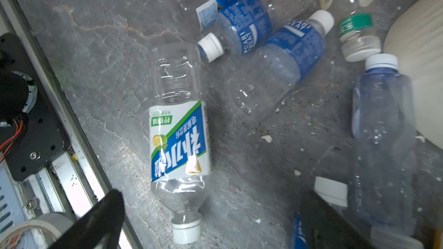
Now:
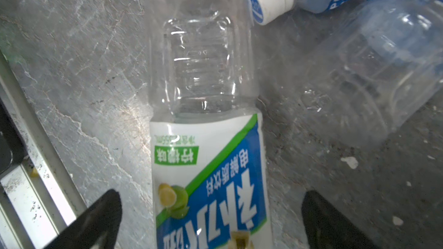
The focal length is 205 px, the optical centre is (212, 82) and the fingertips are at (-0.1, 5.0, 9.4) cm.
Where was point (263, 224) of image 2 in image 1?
[204, 153]
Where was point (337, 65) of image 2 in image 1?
[246, 80]
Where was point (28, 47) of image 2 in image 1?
[76, 80]
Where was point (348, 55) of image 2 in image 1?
[250, 75]
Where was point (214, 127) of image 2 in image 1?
[179, 106]
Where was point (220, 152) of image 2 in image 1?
[182, 117]
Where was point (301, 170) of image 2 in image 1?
[238, 145]
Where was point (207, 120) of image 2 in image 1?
[177, 103]
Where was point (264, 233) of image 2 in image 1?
[204, 158]
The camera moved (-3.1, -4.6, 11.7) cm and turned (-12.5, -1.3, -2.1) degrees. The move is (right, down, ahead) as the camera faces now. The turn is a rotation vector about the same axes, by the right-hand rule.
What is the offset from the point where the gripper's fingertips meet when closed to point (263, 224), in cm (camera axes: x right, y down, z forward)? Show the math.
Match in image 1: (204, 153)
Lens distortion: small
With the camera's turn undone = (204, 153) rotated by (12.5, 1.3, 2.1) degrees = (207, 105)
Parallax in y = 105 − 224 = -119 px
Pixels from centre = 105 − 82 = 23 px
Depth = (focal length × move down − pixels from centre × move ahead) / parallax = (205 × (-4.6) − 23 × 11.7) / (-119) = (-943 − 269.1) / (-119) = -1212.1 / (-119) = 10.2 cm
Right of the camera ≈ 2.6 cm
Down from the camera ≈ 6.6 cm
From the fingertips = (right, down, depth) − fingertips = (2.6, 6.6, 10.2) − (-0.1, 5.0, 9.4) = (2.7, 1.6, 0.8) cm
Between the fingers? maybe
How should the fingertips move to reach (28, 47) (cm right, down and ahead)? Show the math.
Match in image 1: (76, 80)
Lens distortion: small
With the camera's turn undone = (76, 80) rotated by (12.5, 1.3, 2.1) degrees = (80, 30)
Parallax in x = 80 − 28 = 52 px
Pixels from centre = 80 − 212 = -132 px
Depth = (focal length × move right − pixels from centre × move ahead) / parallax = (205 × (-3.1) − (-132) × 11.7) / 52 = (-635.5 − (-1544.4)) / 52 = 908.9 / 52 = 17.5 cm
Right of the camera ≈ -15.7 cm
Down from the camera ≈ -2.8 cm
From the fingertips = (right, down, depth) − fingertips = (-15.7, -2.8, 17.5) − (-0.1, 5.0, 9.4) = (-15.6, -7.8, 8.1) cm
Between the fingers? no
